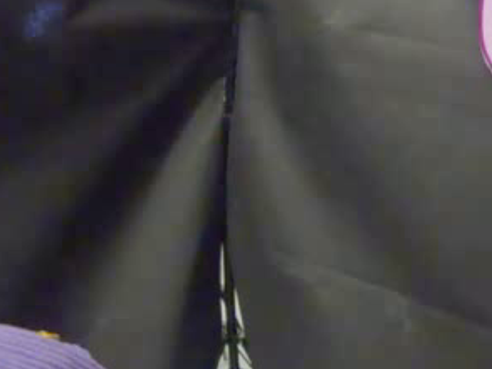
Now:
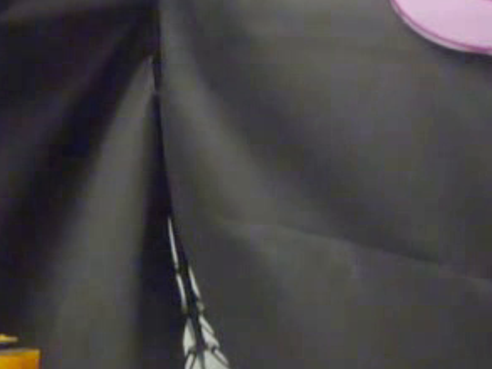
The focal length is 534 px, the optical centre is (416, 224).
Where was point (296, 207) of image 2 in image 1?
[357, 252]
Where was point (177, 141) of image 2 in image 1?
[242, 171]
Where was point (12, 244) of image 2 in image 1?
[58, 252]
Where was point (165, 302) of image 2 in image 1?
[206, 327]
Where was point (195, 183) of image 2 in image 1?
[255, 213]
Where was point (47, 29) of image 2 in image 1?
[121, 38]
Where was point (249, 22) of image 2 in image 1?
[332, 57]
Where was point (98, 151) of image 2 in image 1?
[159, 169]
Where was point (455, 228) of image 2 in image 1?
out of view
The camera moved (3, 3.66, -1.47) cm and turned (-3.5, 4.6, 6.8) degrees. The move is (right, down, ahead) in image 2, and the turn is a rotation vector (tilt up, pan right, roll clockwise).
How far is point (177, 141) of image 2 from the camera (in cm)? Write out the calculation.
In image 1: (242, 171)
Lens distortion: too large to triangulate
Depth ≈ 73.0 cm
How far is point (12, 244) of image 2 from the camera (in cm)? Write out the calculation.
In image 1: (58, 252)
Lens distortion: too large to triangulate
Depth ≈ 57.8 cm
